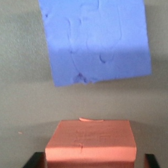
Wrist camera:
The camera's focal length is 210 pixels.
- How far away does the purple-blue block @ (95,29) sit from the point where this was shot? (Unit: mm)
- 125 millimetres
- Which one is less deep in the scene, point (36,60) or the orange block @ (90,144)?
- the orange block @ (90,144)
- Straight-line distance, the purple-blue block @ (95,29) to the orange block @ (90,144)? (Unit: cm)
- 7.6 centimetres
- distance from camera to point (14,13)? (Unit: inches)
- 7.3 inches
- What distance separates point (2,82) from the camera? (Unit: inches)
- 7.7 inches
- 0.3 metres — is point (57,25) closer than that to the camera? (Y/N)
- Y
